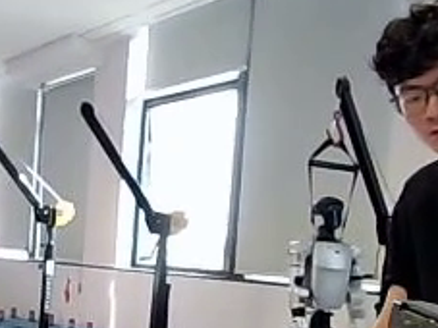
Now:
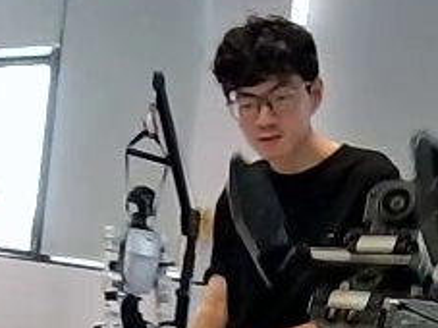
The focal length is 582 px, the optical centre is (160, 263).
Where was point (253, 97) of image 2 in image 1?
[420, 88]
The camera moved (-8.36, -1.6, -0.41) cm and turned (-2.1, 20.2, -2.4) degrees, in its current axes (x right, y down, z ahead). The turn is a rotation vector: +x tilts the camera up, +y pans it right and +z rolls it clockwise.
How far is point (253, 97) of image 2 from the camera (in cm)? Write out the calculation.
Match in image 1: (420, 88)
Lens distortion: small
With the camera's turn undone = (420, 88) rotated by (2.1, -20.2, 2.4) degrees = (208, 87)
Parallax in x = 208 - 253 = -45 px
Pixels from centre = 208 - 160 = 48 px
Depth = (focal length * move right - pixels from centre * move ahead) / parallax = (582 * (-8.36) - 48 * (-0.41)) / (-45) = (-4865.52 - (-19.68)) / (-45) = -4845.84 / (-45) = 107.7 cm
